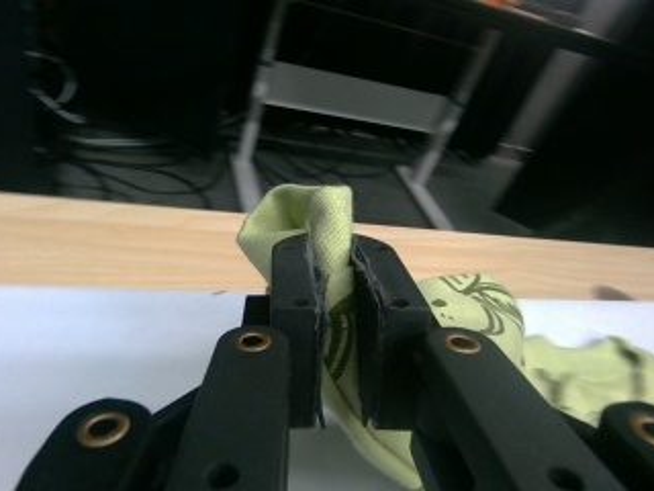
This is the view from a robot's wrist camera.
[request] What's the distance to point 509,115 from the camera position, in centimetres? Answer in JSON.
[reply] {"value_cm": 224.3}
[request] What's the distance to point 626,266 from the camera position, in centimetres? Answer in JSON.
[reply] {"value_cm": 45.8}
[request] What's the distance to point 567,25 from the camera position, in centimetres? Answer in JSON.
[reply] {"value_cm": 119.0}
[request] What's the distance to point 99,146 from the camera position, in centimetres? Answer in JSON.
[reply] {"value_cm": 143.5}
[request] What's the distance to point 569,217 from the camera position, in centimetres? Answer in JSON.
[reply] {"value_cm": 147.0}
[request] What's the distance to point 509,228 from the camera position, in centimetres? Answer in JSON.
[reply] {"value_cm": 178.0}
